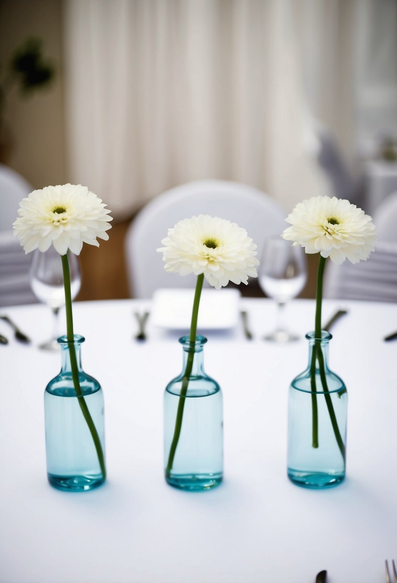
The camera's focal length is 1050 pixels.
How long is the green flower stem at pixel (74, 365) in actual size?
[A] 45 in [B] 21 in [C] 4 in [D] 9 in
D
If you stretched a string from the green flower stem at pixel (74, 365) straight to the white chrysanthemum flower at pixel (210, 250), how long would it be?
[A] 17 in [B] 8 in
B
Not the length, the width: how wide is the wine glass at pixel (53, 286)?
[A] 1 in [B] 3 in
B
